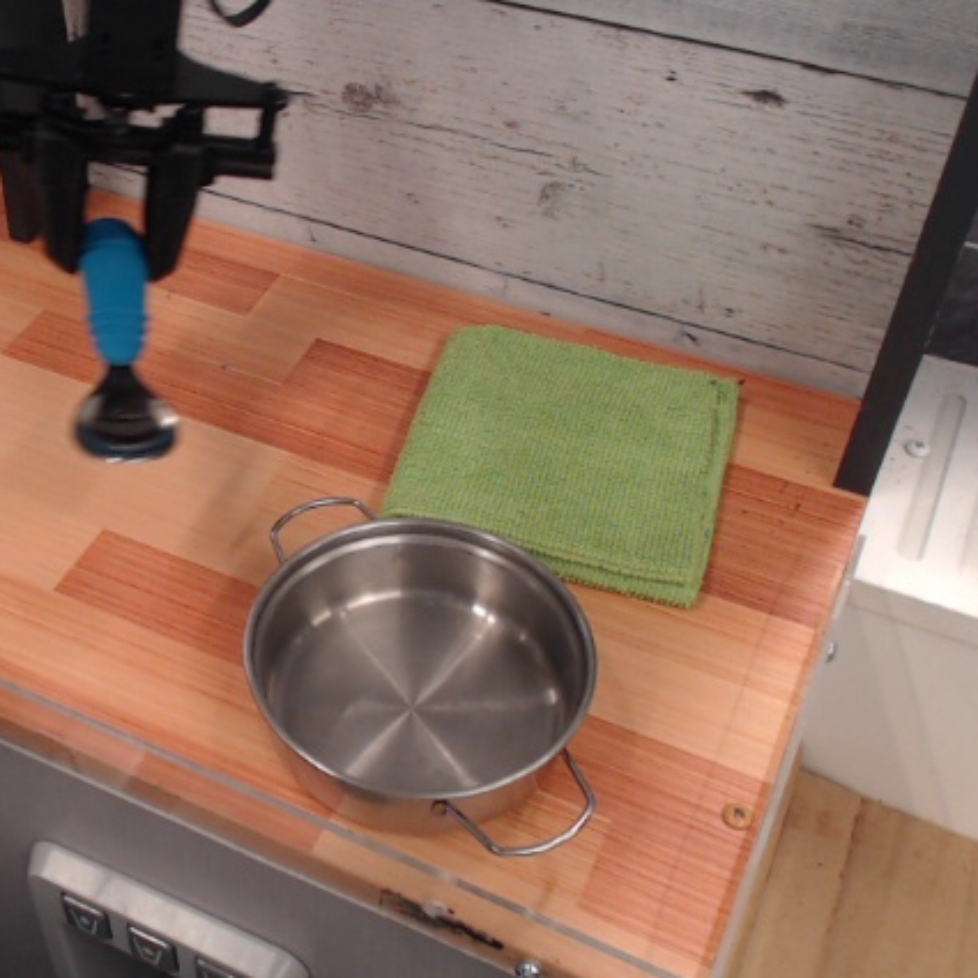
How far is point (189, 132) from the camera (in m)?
0.45
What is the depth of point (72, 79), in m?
0.43
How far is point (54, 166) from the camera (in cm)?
44.4
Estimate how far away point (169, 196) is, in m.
0.46
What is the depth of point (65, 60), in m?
0.45
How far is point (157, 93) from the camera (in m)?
0.44
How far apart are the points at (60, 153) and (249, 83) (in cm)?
6.5
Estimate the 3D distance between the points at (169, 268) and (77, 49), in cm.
7.6
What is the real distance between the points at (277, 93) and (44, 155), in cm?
7.7
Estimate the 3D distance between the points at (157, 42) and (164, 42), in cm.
0.2
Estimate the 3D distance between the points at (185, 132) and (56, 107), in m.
0.04
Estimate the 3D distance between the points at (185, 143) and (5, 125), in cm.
5.7
